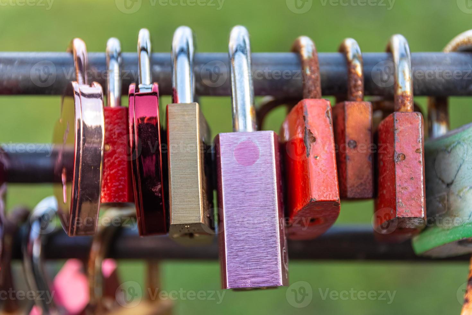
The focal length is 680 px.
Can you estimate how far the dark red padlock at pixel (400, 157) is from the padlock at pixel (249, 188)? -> 0.037 m
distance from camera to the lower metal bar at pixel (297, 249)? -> 0.210 m
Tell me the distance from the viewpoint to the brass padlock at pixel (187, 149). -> 0.153 m
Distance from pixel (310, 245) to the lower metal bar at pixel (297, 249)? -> 0.004 m
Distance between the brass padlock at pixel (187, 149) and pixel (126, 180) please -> 0.020 m
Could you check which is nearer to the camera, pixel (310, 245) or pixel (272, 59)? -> pixel (272, 59)
